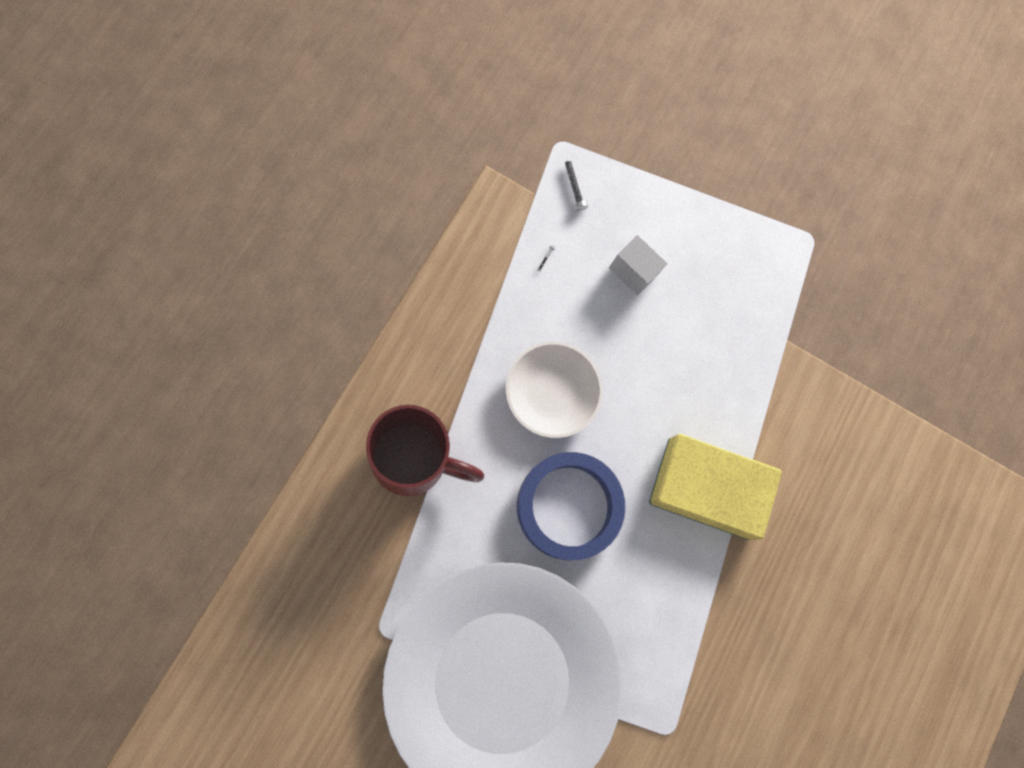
Of the spot at (32, 418) and the sponge near (715, 487), the one with the larger depth is the spot at (32, 418).
The estimated depth of the plate near (502, 674) from the camera is 849 mm.
The estimated depth of the spot at (392, 706) from the camera is 820 mm.
Of the two, the mug near (413, 451) and the spot at (324, 409), the one nearest the camera is the mug near (413, 451).
Relative to the camera, the spot at (554, 739) sits at a depth of 841 mm.
The camera depth at the spot at (495, 703) is 844 mm.
The estimated depth of the spot at (546, 706) from the camera is 848 mm.
Going straight from the sponge near (715, 487) to the mug near (413, 451) covers 290 mm.
